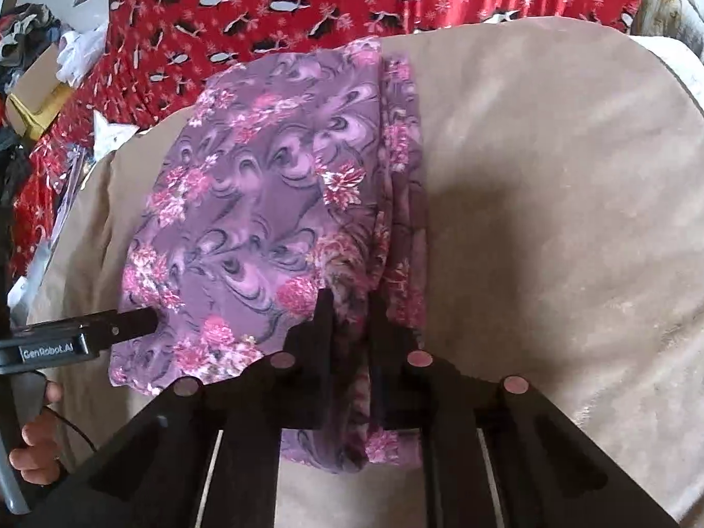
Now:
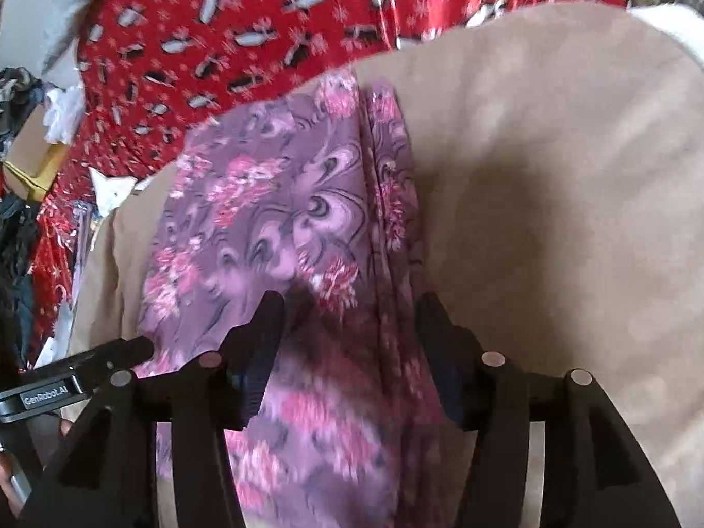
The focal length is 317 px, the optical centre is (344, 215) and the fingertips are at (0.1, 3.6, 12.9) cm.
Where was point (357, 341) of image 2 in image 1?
[356, 222]
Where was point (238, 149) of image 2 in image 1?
[263, 88]
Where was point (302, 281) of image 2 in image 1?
[315, 175]
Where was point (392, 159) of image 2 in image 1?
[402, 108]
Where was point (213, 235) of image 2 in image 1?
[232, 150]
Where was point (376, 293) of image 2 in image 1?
[377, 197]
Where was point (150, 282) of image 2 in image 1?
[156, 196]
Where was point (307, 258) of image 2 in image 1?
[322, 159]
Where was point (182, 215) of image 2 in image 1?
[199, 139]
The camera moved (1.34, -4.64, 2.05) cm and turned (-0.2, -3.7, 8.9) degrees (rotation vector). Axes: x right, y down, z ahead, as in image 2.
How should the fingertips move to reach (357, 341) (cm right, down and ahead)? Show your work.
In image 1: (356, 222)
Lens distortion: small
With the camera's turn undone = (356, 222) rotated by (0.2, 3.7, -8.9) degrees = (377, 217)
Shift in y = 217 - 341 = -124 px
Pixels from centre = 217 - 215 = 2 px
Depth = (focal length * move down - pixels from centre * move ahead) / shift = (317 * (-4.64) - 2 * 2.05) / (-124) = (-1470.88 - 4.1) / (-124) = -1474.98 / (-124) = 11.9 cm
Right of the camera ~ 0.5 cm
Down from the camera ~ 5.0 cm
Offset = (right, down, depth) - fingertips = (0.5, 5.0, 11.9) - (0.1, 3.6, 12.9) = (0.4, 1.4, -1.0) cm
Between the fingers? maybe
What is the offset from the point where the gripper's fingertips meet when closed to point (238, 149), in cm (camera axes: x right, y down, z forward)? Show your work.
In image 1: (263, 88)
Lens distortion: too large to triangulate
Depth by eye ~ 22.0 cm
Right of the camera ~ -7.8 cm
Down from the camera ~ -4.9 cm
Offset = (right, down, depth) - fingertips = (-7.8, -4.9, 22.0) - (0.1, 3.6, 12.9) = (-7.9, -8.5, 9.1) cm
Between the fingers? no
